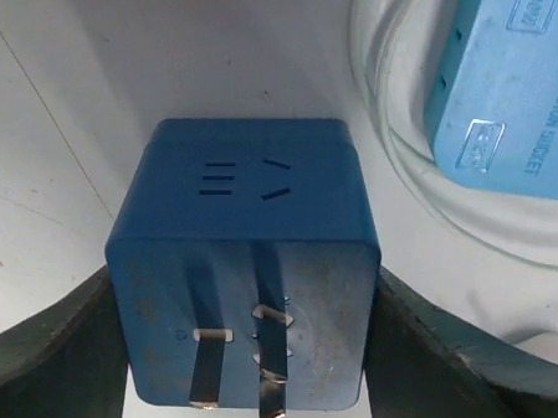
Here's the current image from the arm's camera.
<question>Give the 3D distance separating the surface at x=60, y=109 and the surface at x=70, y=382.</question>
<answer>4.0 inches</answer>
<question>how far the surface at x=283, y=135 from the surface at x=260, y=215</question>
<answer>1.6 inches</answer>
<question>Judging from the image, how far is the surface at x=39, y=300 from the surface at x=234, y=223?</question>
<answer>5.3 inches</answer>
